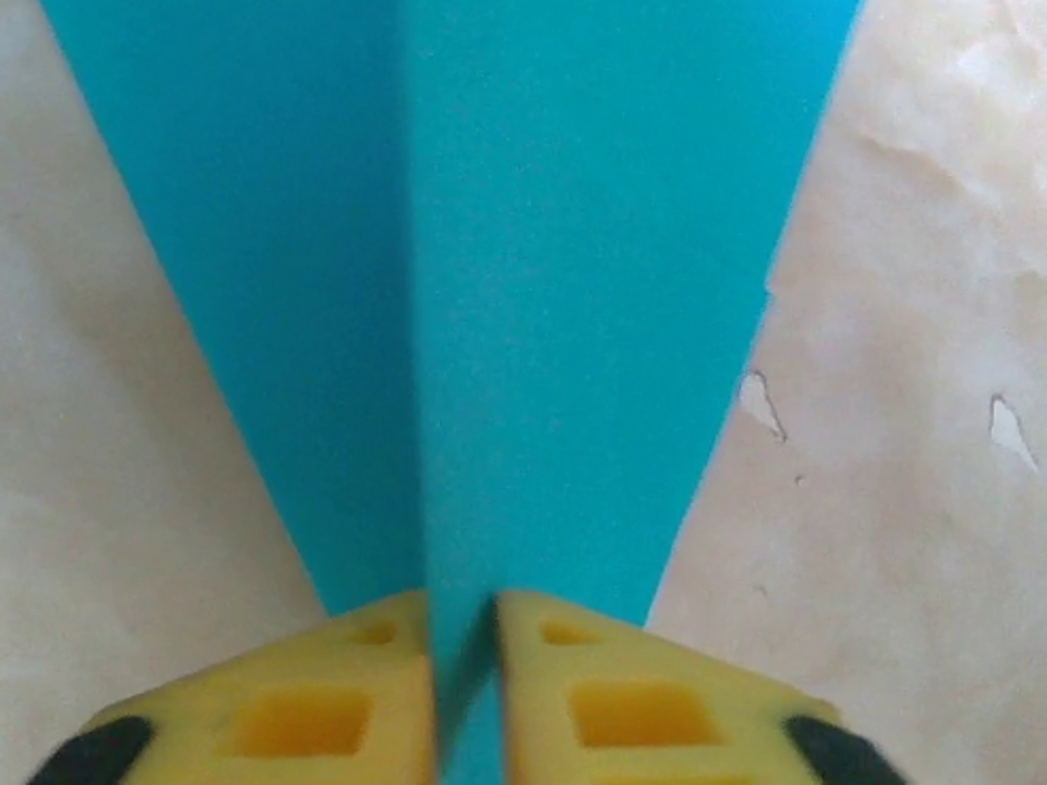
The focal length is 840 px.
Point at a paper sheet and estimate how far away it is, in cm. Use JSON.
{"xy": [508, 119], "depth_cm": 11.0}
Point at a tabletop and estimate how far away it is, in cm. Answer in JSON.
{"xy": [935, 435], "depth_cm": 13.5}
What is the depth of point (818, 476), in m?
0.127
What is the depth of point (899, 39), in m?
0.131
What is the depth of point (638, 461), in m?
0.115
